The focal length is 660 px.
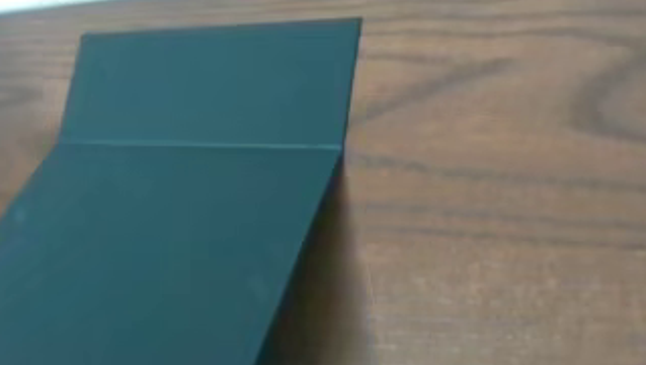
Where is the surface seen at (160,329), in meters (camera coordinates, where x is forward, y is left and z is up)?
(0.304, 0.074, -0.068)

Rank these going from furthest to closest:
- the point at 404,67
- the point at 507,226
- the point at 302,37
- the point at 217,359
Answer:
the point at 302,37 > the point at 404,67 > the point at 507,226 > the point at 217,359

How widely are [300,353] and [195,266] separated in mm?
69

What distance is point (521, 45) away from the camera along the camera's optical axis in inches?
13.04

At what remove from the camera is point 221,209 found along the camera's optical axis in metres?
0.35

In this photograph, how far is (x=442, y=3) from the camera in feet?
1.17

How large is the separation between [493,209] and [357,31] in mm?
129

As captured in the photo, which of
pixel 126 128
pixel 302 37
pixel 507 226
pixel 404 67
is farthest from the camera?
pixel 126 128

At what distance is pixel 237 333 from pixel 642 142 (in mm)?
203

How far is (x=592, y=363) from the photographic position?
0.28 meters

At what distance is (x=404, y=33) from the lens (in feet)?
1.18

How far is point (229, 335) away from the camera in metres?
0.29

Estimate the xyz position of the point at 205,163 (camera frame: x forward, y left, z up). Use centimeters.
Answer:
(37.6, 6.5, 1.0)

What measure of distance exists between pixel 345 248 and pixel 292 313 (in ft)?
0.14

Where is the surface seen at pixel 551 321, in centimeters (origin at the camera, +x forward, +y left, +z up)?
(28.8, -10.4, -6.3)

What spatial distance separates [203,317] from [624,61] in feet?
0.76

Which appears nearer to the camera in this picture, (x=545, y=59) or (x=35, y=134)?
(x=545, y=59)

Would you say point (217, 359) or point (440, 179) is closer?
point (217, 359)

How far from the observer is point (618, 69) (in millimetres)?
308

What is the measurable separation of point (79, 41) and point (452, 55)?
0.844 feet

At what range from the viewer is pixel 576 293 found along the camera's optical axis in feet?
0.94

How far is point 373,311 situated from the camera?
1.058 ft
